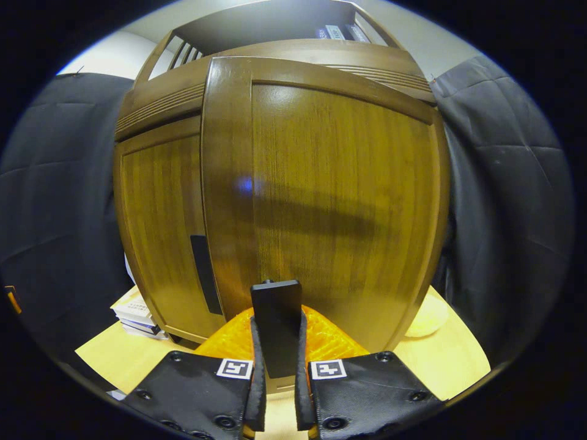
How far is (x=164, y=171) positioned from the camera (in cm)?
13.4

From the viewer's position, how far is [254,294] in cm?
10.5

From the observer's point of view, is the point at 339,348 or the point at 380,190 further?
the point at 380,190

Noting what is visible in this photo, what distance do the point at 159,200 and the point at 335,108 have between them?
16.5cm

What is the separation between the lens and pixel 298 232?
134 millimetres

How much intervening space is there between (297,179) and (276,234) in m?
0.04

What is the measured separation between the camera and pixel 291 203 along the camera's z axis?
0.424 feet

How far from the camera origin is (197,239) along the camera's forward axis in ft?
0.47

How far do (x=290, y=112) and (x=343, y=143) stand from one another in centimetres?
4.3

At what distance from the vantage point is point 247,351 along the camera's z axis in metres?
0.08

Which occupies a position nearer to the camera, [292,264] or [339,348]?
[339,348]

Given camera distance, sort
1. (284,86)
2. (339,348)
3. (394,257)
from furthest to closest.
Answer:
1. (394,257)
2. (284,86)
3. (339,348)

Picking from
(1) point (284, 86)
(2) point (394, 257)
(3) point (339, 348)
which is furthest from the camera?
(2) point (394, 257)

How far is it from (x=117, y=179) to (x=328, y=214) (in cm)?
21.6

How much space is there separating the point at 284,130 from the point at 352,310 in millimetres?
169

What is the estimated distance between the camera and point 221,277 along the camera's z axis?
0.12 m

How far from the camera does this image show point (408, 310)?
6.01 inches

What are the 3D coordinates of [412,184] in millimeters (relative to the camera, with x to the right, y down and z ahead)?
(89, -30, 124)

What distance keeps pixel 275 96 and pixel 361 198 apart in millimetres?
100

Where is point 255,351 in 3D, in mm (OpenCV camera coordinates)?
(-19, 78, 79)

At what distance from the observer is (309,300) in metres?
0.14

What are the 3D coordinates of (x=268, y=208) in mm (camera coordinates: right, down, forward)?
(-17, -9, 129)
